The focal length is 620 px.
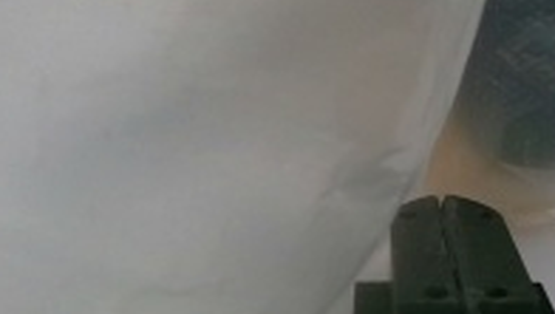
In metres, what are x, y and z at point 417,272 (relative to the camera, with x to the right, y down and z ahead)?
(0.020, 0.016, 0.084)

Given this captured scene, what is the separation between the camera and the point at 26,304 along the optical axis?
0.171 m

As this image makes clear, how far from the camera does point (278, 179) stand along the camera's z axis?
179mm

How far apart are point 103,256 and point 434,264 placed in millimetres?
115

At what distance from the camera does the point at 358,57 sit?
0.622 feet

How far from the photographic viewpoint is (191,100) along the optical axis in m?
0.193

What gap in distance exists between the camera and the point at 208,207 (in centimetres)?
17.9

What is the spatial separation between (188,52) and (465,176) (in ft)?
0.306

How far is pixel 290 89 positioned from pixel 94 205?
0.065 metres

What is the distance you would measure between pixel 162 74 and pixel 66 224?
5.2cm

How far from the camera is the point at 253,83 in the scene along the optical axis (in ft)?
0.635

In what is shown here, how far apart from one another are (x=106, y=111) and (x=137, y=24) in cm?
3.3

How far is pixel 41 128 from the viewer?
192 millimetres

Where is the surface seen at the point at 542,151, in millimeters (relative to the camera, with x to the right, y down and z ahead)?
(73, -2, 162)

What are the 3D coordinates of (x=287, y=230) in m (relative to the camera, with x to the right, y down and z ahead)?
(0.003, 0.021, 0.174)

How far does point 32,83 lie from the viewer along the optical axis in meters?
0.201

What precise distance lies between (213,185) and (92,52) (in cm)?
6.0

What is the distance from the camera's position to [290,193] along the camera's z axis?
177 mm
